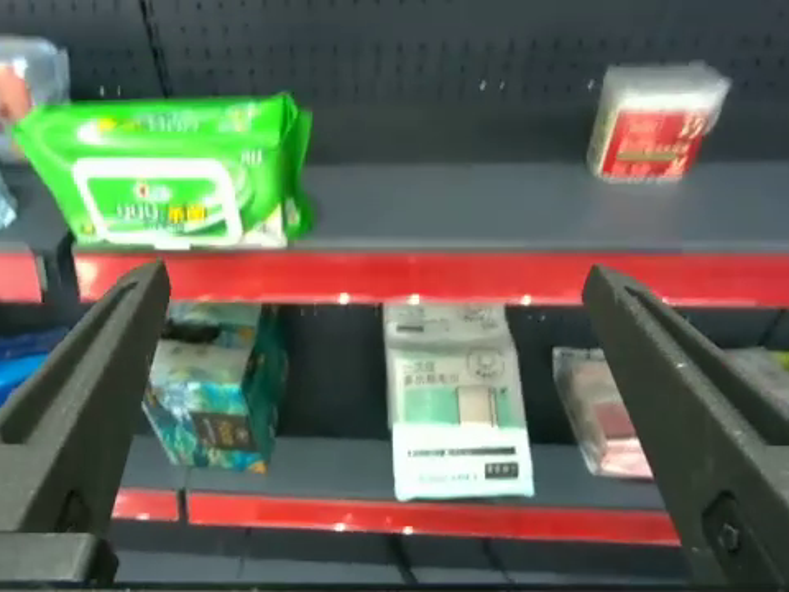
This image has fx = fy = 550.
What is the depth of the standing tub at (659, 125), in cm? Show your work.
Physical span ≈ 9.6 cm
Edges: (659, 66), (659, 181)
Apparent span = 181 − 66 = 115 px
Distance = focal length × physical span / apparent span = 550 × 9.6 / 115 = 45.9 cm
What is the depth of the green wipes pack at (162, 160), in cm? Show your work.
Physical span ≈ 11.0 cm
Edges: (161, 100), (165, 248)
Apparent span = √((165 − 161)² + (248 − 100)²) = 148 px
Distance = focal length × physical span / apparent span = 550 × 11.0 / 148 = 40.9 cm
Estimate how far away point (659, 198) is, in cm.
45.3
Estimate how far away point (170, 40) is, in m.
0.645
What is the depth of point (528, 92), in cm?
64.9
